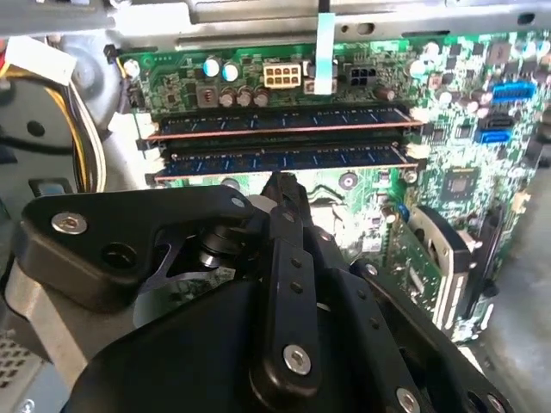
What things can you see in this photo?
circuit board, memory modules, wires, connectors, metal case, gripper
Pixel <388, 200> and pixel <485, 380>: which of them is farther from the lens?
Pixel <388, 200>
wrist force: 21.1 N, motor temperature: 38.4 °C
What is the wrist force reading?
21.1 N
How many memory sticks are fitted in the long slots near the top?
two
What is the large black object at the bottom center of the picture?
a robot gripper
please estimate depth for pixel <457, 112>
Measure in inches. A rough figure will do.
8 inches
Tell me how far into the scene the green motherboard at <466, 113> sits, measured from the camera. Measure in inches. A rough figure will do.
8 inches
